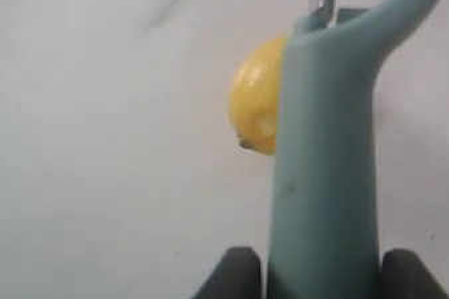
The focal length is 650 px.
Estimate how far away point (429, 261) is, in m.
0.358
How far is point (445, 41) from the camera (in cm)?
38.0
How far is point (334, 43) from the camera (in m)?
0.124
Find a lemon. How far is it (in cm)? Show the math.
Location: (253, 105)
Edge pixels: (249, 148), (260, 46)
Apparent size = √((260 − 249)² + (148 − 46)²) = 103 px
True size ≈ 5.3 cm
Distance from the camera = focal length × true size ÷ apparent size = 650 × 5.3 ÷ 103 = 33.4 cm
